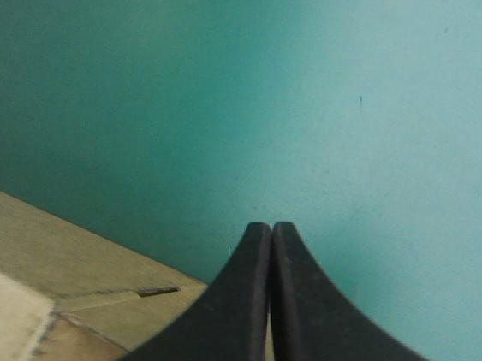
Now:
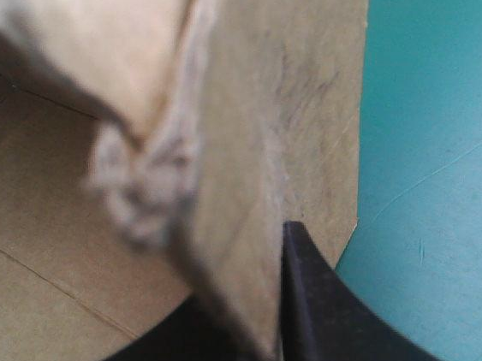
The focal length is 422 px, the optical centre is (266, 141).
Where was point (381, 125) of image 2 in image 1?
[191, 179]
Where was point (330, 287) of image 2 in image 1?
on the gripper
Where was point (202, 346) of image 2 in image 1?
on the gripper
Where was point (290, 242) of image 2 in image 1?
on the gripper
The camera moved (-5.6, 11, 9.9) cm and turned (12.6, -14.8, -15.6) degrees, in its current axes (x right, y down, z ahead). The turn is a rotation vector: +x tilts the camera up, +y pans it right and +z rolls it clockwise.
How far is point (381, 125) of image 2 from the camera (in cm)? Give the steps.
Match in image 1: (191, 179)
Lens distortion: small
Without the rotation = (191, 179) rotated by (-12.6, 14.8, 15.6) degrees = (279, 266)
Disparity in y = 266 - 125 = 141 px
Pixels from centre = 266 - 141 = 125 px
Depth = (focal length * move down - pixels from centre * move ahead) / disparity = (422 * 11 - 125 * 9.9) / 141 = (4642 - 1237.5) / 141 = 3404.5 / 141 = 24.1 cm
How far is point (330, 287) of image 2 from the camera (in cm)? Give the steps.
Match in image 1: it moves with the camera, so can't triangulate
Depth ~ 8.5 cm
